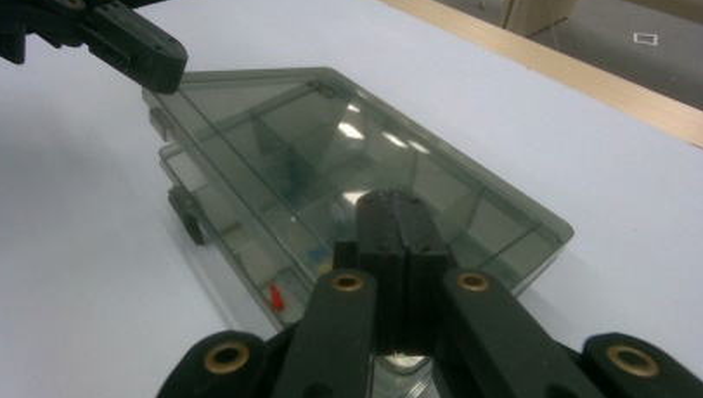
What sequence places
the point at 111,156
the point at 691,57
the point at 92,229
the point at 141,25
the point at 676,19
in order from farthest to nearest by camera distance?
1. the point at 676,19
2. the point at 691,57
3. the point at 111,156
4. the point at 92,229
5. the point at 141,25

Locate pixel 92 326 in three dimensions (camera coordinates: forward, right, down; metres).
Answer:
(0.199, -0.137, 0.067)

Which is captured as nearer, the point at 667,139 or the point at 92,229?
the point at 92,229

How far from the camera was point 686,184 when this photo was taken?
0.862ft

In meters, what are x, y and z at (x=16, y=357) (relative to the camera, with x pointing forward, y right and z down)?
(0.189, -0.168, 0.080)

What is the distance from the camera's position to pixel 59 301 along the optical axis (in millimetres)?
208

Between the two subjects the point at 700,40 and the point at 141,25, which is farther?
the point at 700,40

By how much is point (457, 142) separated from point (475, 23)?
0.27 m

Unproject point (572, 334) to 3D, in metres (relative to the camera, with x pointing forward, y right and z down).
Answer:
(0.196, 0.115, 0.071)

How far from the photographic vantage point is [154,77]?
0.571ft

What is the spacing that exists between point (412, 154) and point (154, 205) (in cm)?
17.5

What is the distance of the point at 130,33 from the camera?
164 mm

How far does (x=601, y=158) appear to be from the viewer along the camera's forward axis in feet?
0.92

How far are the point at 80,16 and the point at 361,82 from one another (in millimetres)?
231

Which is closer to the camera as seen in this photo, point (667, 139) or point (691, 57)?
point (667, 139)

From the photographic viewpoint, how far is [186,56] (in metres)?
0.18

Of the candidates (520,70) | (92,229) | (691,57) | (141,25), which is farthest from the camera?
(691,57)

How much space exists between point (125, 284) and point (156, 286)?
0.73 inches

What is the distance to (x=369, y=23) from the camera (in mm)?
432

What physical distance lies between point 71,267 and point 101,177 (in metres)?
0.08

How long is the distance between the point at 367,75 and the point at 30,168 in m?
0.28

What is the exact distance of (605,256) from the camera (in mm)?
225

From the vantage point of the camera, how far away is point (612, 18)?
1.92m
